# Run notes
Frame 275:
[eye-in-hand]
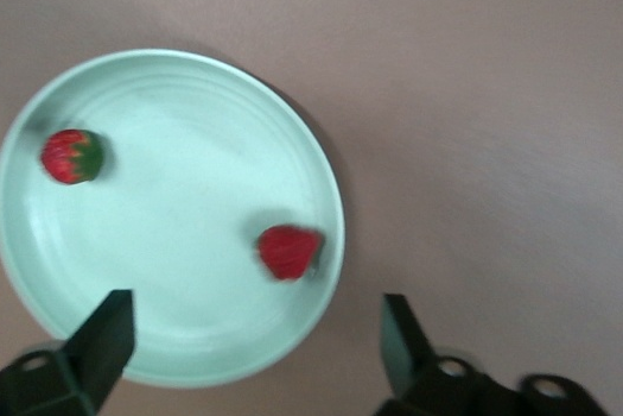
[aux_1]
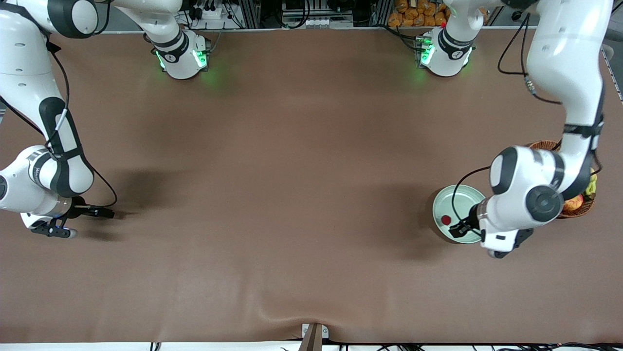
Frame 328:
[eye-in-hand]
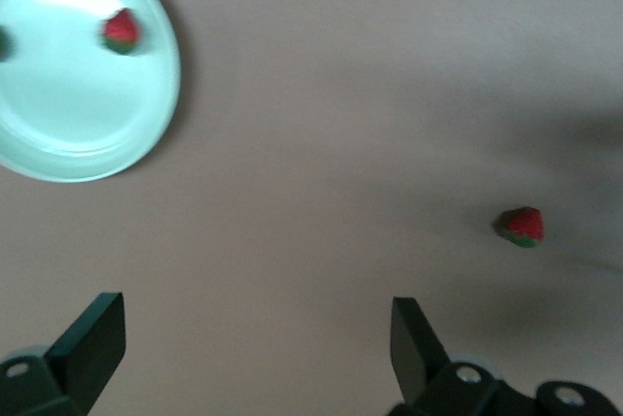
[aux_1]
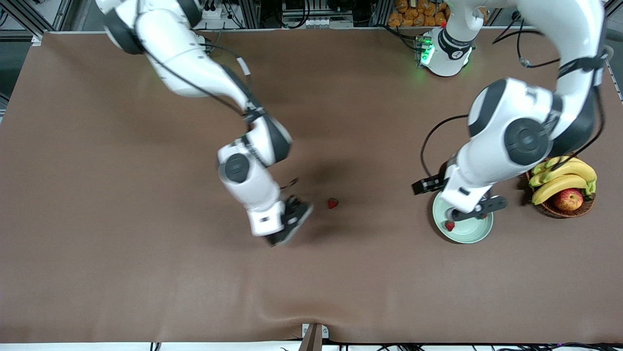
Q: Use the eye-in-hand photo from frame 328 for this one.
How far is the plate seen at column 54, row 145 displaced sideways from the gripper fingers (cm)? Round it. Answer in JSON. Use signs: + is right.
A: {"right_cm": -20}
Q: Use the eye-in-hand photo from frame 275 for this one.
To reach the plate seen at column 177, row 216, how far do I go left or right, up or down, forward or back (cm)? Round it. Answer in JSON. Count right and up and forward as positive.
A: {"right_cm": -6, "up_cm": 1, "forward_cm": 11}
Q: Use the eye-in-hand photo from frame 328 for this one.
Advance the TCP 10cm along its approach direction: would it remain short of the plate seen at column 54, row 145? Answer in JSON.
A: {"answer": true}
